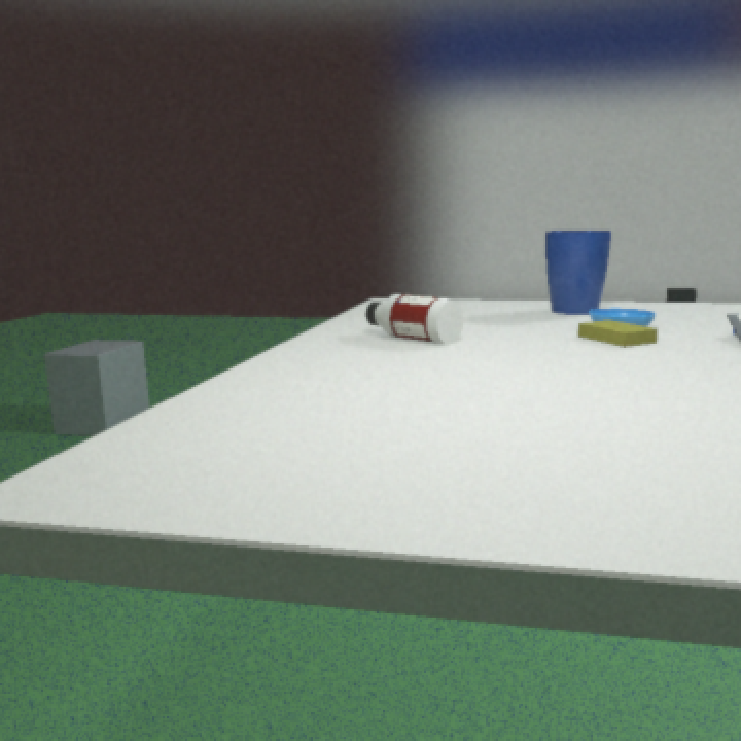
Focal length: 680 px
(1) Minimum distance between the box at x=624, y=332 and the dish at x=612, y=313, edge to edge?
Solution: 1.1 cm
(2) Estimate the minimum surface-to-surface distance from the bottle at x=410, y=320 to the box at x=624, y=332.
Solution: 14.0 cm
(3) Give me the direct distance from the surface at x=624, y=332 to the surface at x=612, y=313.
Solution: 17.4 cm
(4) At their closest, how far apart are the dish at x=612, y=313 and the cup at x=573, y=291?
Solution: 7.3 cm
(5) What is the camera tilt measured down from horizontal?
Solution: 13°
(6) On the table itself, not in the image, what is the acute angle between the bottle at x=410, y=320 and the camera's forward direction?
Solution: 47°
